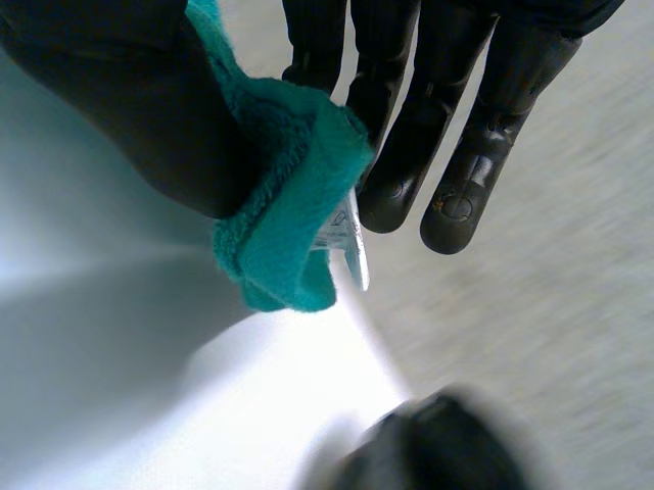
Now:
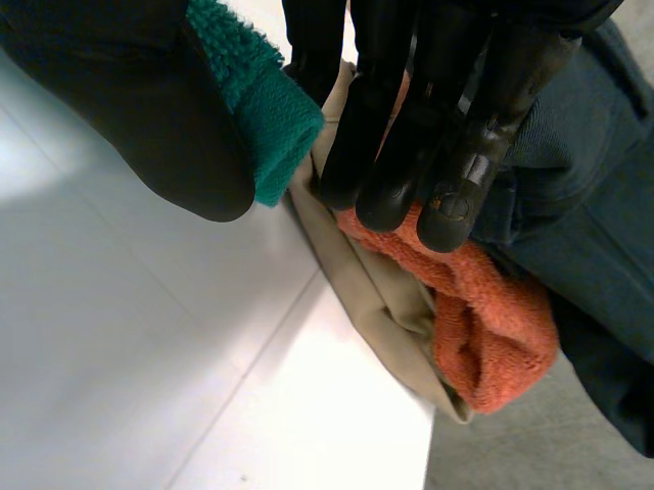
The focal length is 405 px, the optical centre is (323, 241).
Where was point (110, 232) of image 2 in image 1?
out of view
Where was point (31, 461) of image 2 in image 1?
out of view
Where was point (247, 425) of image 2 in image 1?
out of view
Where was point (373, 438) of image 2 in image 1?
out of view
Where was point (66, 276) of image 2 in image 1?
out of view
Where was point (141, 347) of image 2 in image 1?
out of view
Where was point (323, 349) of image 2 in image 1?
out of view
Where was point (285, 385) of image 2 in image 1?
out of view
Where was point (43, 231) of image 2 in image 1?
out of view
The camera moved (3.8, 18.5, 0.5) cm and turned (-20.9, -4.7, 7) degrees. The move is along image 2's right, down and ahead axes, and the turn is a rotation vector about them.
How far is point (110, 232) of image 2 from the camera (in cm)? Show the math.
Same point in image 1: out of view, so can't triangulate
Estimated depth ≈ 15.4 cm
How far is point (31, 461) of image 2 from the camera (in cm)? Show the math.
Same point in image 1: out of view, so can't triangulate
Estimated depth ≈ 11.0 cm
